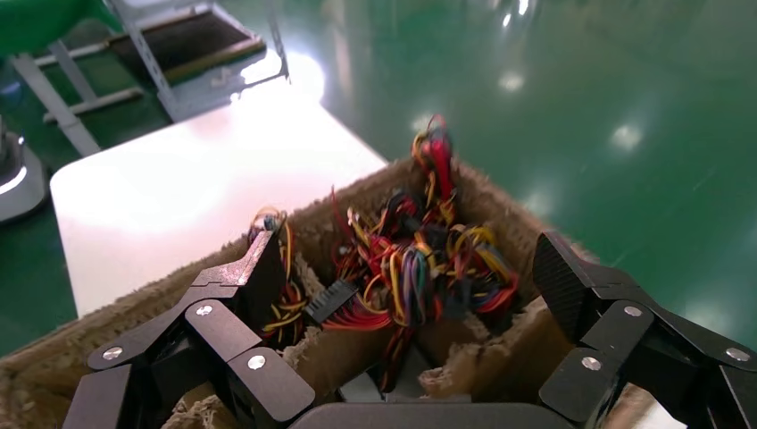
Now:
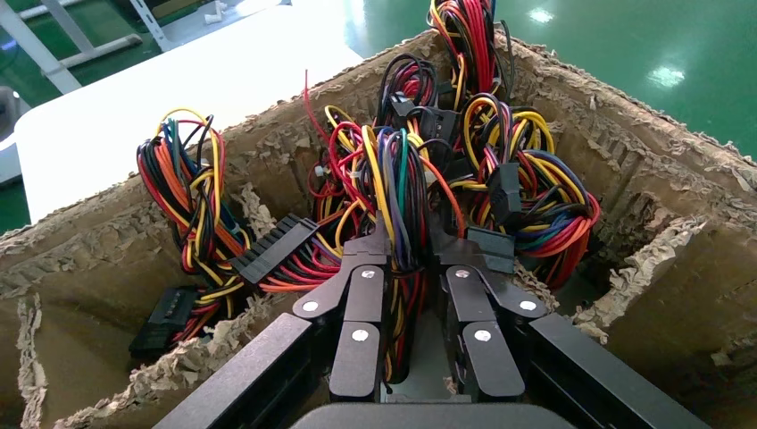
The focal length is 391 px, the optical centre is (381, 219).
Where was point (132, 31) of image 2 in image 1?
[135, 85]
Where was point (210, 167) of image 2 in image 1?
[283, 245]
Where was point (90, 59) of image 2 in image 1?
[93, 108]
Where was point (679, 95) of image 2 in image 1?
[624, 166]
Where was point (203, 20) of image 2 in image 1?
[209, 84]
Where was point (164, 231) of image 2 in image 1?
hidden
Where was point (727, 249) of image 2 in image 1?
hidden
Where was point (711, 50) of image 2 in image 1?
[649, 130]
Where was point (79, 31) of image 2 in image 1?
[84, 81]
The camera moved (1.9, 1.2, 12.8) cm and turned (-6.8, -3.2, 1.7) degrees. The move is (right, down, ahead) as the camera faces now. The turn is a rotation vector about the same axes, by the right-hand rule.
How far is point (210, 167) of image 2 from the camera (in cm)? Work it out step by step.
In image 1: (283, 245)
Lens distortion: small
Without the rotation = (283, 245) rotated by (6.8, 3.2, -1.7) degrees = (306, 201)
Shift in x = 306 − 210 = 96 px
Pixels from centre = 306 − 381 = -75 px
Depth = (focal length × move right − pixels from centre × move ahead) / shift = (391 × 1.9 − (-75) × 12.8) / 96 = (742.9 − (-960)) / 96 = 1702.9 / 96 = 17.7 cm
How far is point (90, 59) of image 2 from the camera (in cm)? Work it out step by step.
In image 1: (93, 108)
Lens distortion: small
Without the rotation = (93, 108) rotated by (6.8, 3.2, -1.7) degrees = (111, 70)
Shift in x = 111 − 90 = 21 px
Pixels from centre = 111 − 381 = -270 px
Depth = (focal length × move right − pixels from centre × move ahead) / shift = (391 × 1.9 − (-270) × 12.8) / 21 = (742.9 − (-3456)) / 21 = 4198.9 / 21 = 199.9 cm
